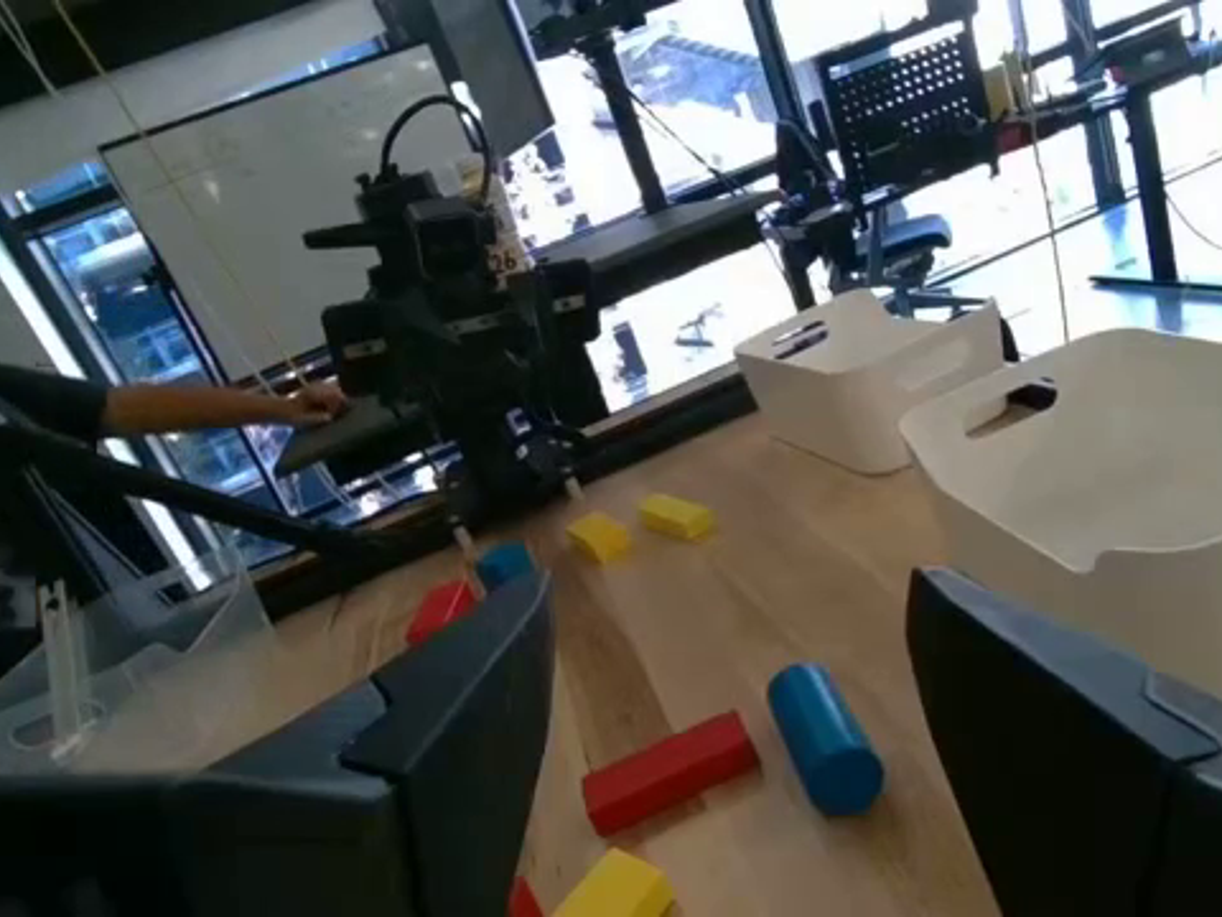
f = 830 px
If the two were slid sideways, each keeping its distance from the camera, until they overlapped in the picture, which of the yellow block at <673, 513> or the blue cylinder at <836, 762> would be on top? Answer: The blue cylinder
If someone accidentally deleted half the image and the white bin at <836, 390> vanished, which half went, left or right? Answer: Right
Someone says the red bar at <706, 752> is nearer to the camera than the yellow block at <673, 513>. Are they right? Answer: Yes
